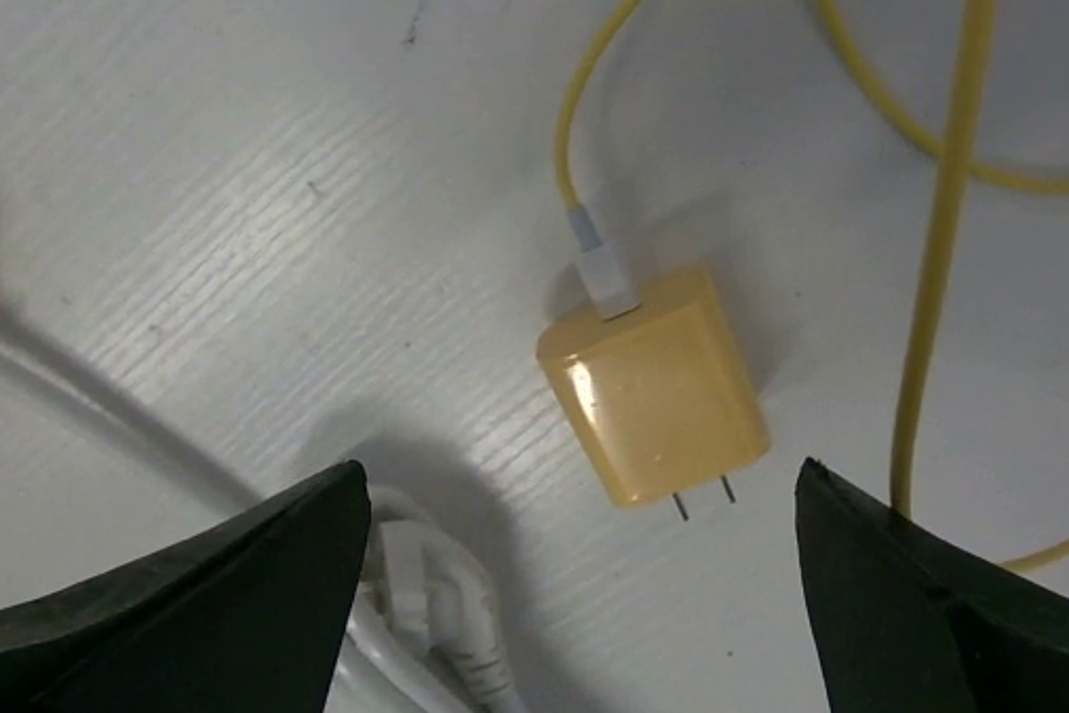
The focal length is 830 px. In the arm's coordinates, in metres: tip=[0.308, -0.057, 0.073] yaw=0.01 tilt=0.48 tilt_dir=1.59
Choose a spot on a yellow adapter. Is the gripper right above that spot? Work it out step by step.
Yellow adapter: pixel (654, 389)
Going straight down, the gripper lands at: (586, 400)
Offset right in the picture ≈ 0.016 m
Offset up in the picture ≈ 0.003 m
Picture right, in the arm's axes = (cos(yaw), sin(yaw)) = (cos(0.01), sin(0.01)) = (1.000, 0.010)
Picture up, in the arm's axes = (-sin(yaw), cos(yaw)) = (-0.010, 1.000)
Move = offset right × picture right + offset up × picture up = 0.016 × (1.000, 0.010) + 0.003 × (-0.010, 1.000) = (0.016, 0.003) m
Target = tip + move = (0.308, -0.057) + (0.016, 0.003) = (0.324, -0.054) m
Length of the move = √(0.016² + 0.003²) = 0.016 m
Lined up (within 0.02 m)? 0.016 < 0.02, so yes
